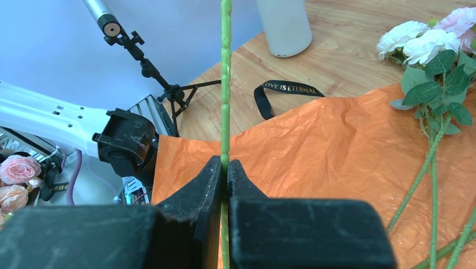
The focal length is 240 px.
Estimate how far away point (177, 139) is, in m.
0.432
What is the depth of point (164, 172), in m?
0.413
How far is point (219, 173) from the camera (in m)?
0.114
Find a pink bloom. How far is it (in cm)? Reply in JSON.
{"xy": [20, 168], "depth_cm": 59.2}
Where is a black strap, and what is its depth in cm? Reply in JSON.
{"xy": [286, 87], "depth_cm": 47.4}
